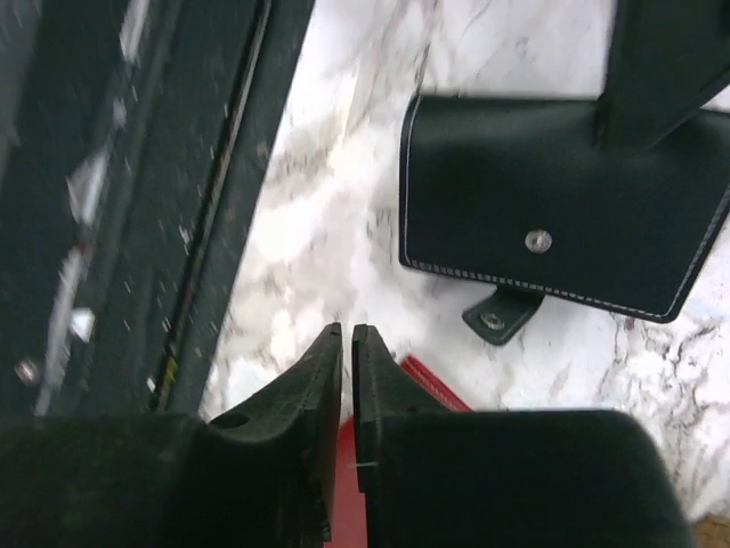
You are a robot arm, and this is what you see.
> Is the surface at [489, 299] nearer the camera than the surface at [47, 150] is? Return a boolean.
True
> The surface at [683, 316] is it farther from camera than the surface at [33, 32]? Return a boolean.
False
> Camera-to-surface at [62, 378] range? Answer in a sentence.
The surface at [62, 378] sits 26.3 centimetres from the camera.
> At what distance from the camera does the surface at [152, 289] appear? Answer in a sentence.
The z-distance from the camera to the surface at [152, 289] is 25.8 centimetres.
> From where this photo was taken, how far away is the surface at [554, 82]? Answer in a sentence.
The distance from the camera to the surface at [554, 82] is 22.9 centimetres.
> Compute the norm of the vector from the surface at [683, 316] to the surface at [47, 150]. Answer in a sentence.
The estimated distance from the surface at [47, 150] to the surface at [683, 316] is 36.3 centimetres.
